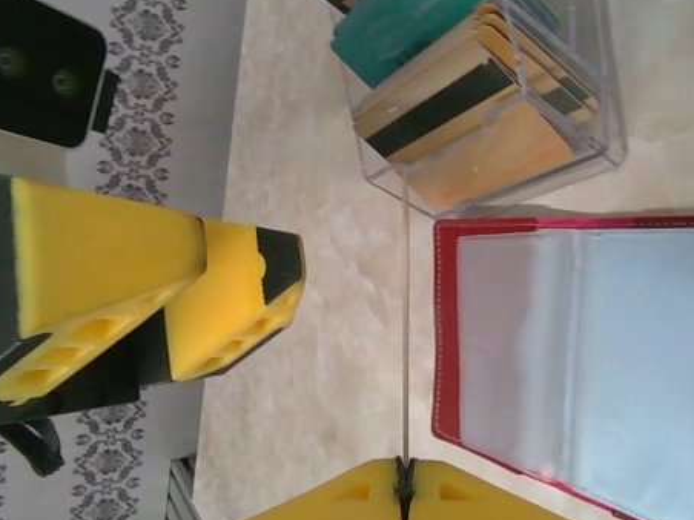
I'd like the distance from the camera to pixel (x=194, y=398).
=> about 28.8 inches
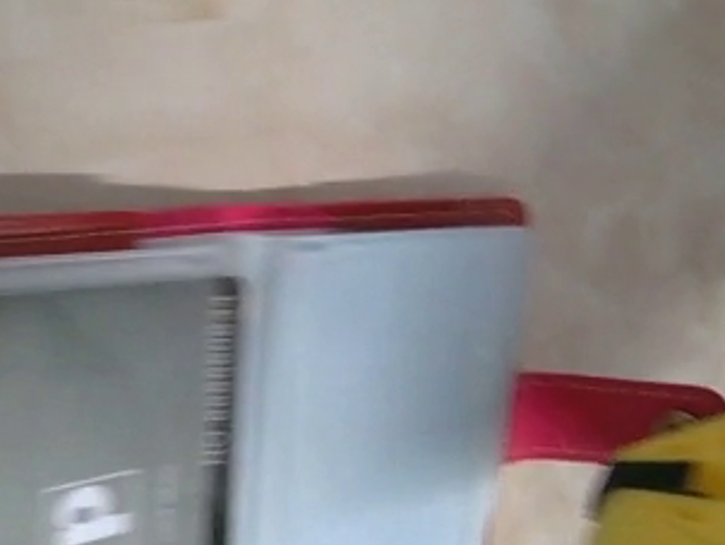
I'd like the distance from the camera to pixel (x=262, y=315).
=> about 6.0 inches
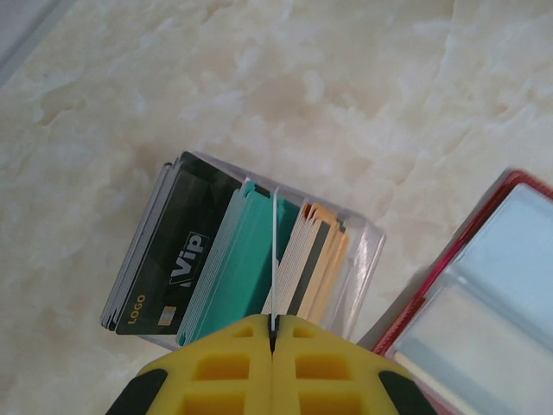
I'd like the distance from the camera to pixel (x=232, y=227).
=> about 6.8 inches
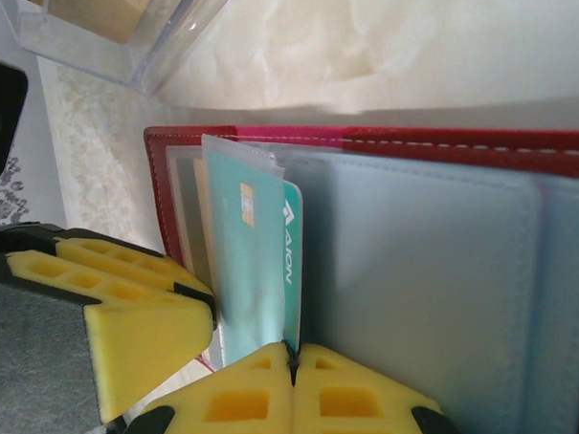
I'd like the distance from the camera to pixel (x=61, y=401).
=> about 4.0 inches
